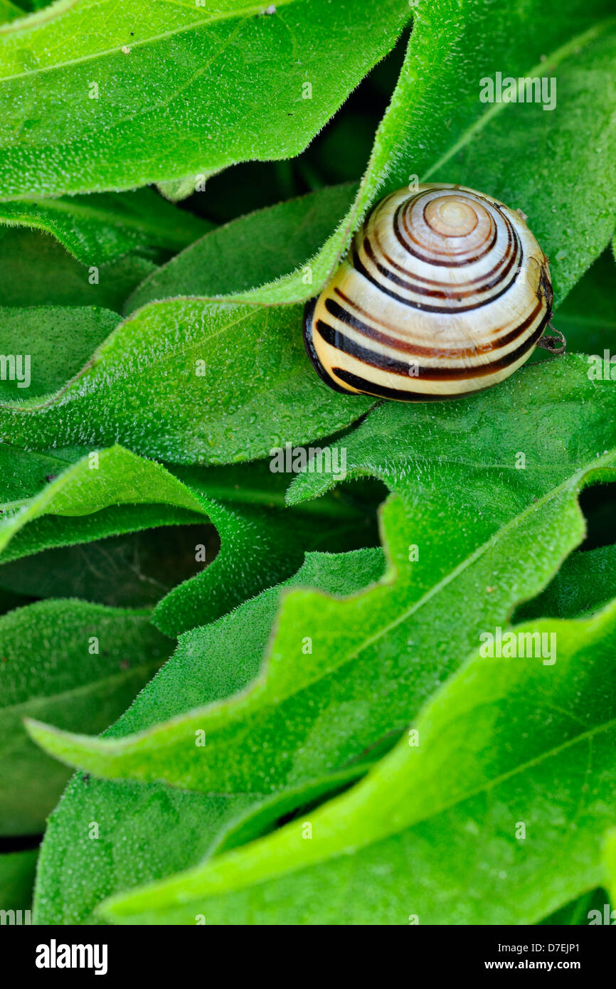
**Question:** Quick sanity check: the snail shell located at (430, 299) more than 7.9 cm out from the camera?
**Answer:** yes

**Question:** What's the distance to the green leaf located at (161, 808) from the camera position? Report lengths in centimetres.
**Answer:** 9.2 cm

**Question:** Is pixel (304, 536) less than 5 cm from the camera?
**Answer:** no

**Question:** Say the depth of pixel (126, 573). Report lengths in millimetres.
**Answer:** 117 mm

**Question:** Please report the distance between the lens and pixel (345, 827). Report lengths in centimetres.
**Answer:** 7.5 cm

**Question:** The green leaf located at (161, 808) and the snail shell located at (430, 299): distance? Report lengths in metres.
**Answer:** 0.046 m

